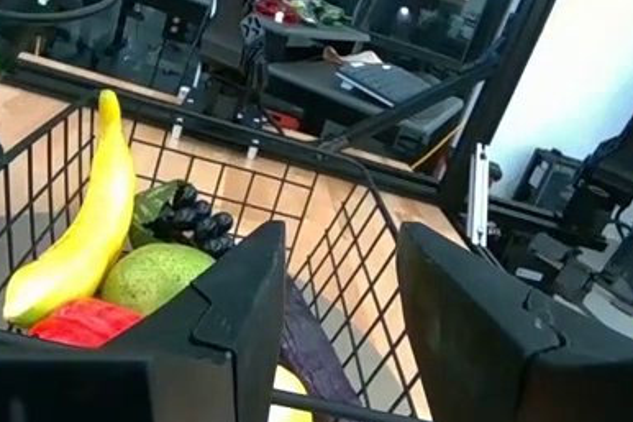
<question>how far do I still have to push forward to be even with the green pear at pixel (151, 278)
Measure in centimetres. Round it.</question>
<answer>17 cm</answer>
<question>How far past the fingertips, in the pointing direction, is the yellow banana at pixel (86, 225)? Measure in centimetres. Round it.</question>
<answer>18 cm</answer>
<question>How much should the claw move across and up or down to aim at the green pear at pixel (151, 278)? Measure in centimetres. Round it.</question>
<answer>left by 9 cm, then down by 12 cm</answer>
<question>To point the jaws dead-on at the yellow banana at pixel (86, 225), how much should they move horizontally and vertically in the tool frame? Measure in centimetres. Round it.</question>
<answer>left by 13 cm, then down by 9 cm</answer>
